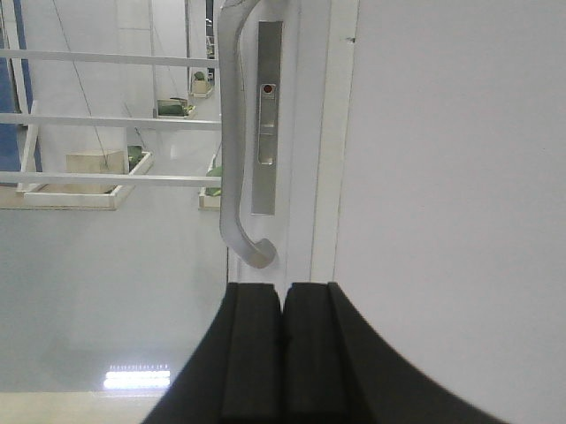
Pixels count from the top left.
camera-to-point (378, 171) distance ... 51.9 centimetres
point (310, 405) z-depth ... 7.6 centimetres
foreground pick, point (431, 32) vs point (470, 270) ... point (431, 32)
